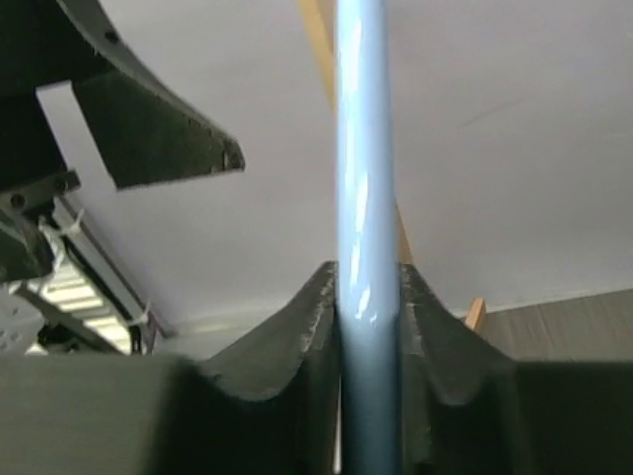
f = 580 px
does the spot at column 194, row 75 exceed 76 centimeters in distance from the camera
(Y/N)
N
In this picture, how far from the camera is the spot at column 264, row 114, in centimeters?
Its depth is about 53.2 centimeters.
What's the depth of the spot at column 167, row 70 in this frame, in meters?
That's 0.511 meters.
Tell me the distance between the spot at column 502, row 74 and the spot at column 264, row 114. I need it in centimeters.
It comes to 21.5 centimeters.
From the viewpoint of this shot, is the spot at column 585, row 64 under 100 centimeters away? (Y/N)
Y
